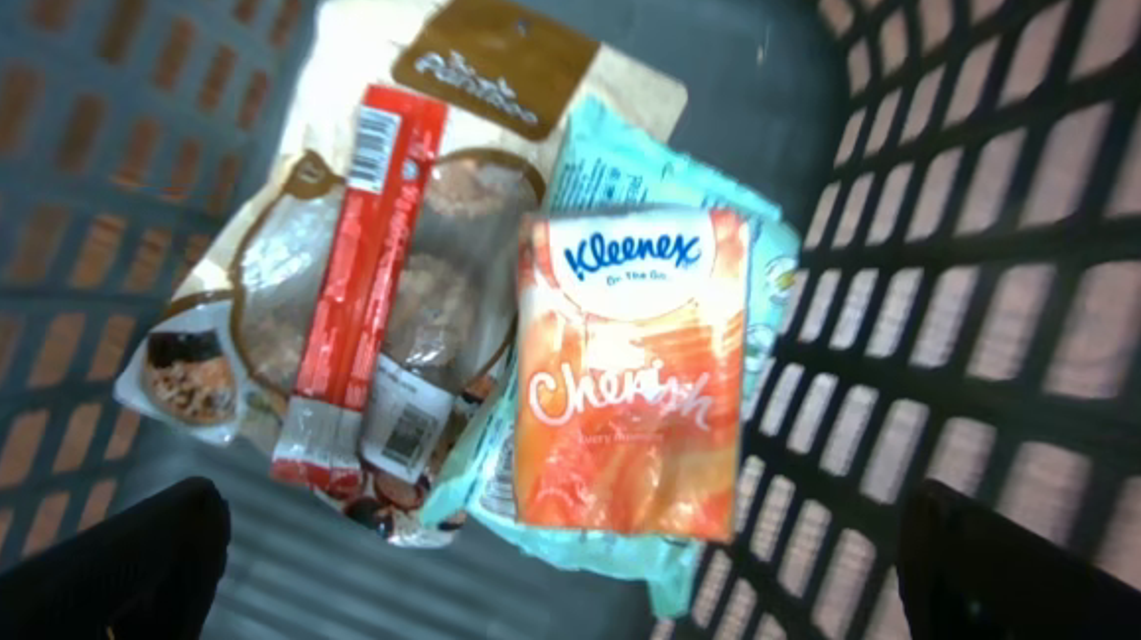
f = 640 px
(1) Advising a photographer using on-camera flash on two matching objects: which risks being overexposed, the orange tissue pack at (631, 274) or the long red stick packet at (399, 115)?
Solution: The orange tissue pack.
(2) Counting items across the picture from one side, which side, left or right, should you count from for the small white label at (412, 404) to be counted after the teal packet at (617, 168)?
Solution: Right.
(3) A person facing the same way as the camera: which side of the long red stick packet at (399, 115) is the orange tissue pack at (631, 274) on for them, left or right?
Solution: Right.
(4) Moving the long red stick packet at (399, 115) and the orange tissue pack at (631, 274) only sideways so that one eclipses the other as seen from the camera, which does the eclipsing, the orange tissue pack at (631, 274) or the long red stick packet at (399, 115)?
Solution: The orange tissue pack.
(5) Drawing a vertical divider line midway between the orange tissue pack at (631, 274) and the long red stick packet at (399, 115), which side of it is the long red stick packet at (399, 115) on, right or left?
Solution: Left.
